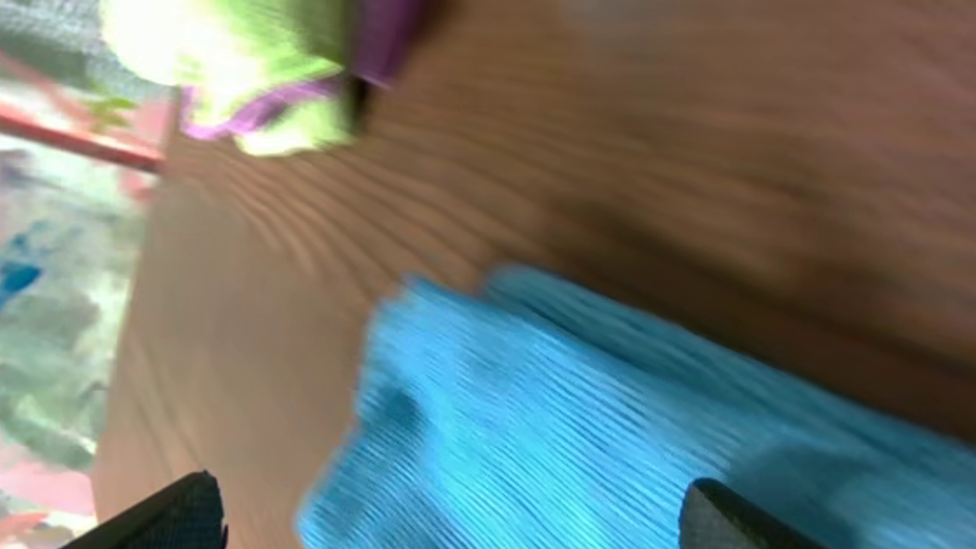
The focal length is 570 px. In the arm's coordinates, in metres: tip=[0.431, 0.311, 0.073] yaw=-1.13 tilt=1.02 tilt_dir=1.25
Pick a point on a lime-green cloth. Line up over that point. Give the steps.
Lime-green cloth: at (236, 49)
Going straight down, the gripper lands at: (623, 495)
Offset right in the picture ≈ -0.149 m
Offset up in the picture ≈ 0.174 m
Picture right, in the arm's axes = (cos(yaw), sin(yaw)) = (cos(-1.13), sin(-1.13)) = (0.427, -0.904)
Picture up, in the arm's axes = (-sin(yaw), cos(yaw)) = (0.904, 0.427)
Move = offset right * picture right + offset up * picture up = -0.149 * (0.427, -0.904) + 0.174 * (0.904, 0.427) = (0.094, 0.209) m
Target = tip + move = (0.431, 0.311) + (0.094, 0.209) = (0.525, 0.520) m
Distance to move = sqrt(0.094^2 + 0.209^2) = 0.229 m
Lined up already (within 0.02 m)? 0.229 >= 0.02, so no
